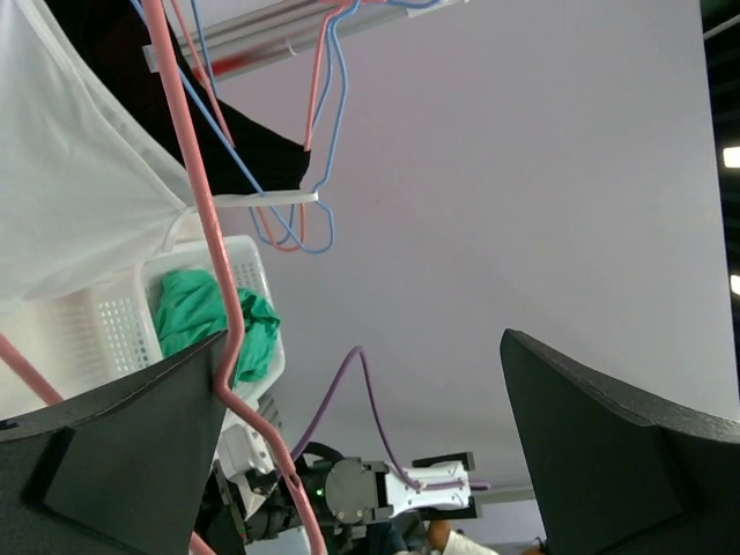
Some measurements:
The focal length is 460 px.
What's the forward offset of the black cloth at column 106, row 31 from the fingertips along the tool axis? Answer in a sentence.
The gripper's remaining advance to be level with the black cloth at column 106, row 31 is 30.4cm.
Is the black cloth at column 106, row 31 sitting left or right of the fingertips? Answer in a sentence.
Measured against the claw, the black cloth at column 106, row 31 lies left.
